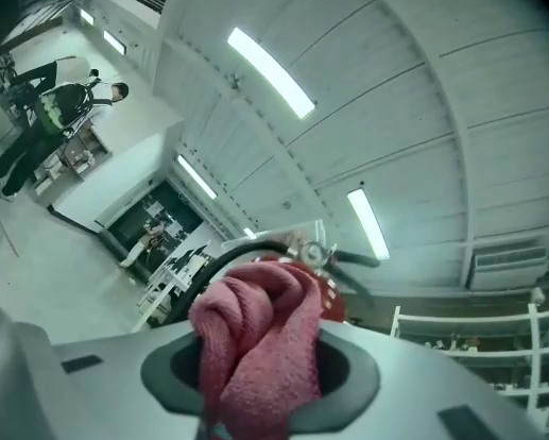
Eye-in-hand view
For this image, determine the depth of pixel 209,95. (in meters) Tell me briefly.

Close to 2.37m.

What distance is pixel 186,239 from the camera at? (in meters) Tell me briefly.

Roughly 4.80m.

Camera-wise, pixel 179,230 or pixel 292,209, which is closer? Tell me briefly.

Pretty sure it's pixel 292,209.

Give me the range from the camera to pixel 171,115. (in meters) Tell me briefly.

2.75m or so.

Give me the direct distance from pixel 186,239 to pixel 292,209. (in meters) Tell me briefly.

About 3.66m, straight-line.

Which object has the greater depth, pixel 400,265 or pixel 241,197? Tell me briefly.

Pixel 241,197 sits farther back.

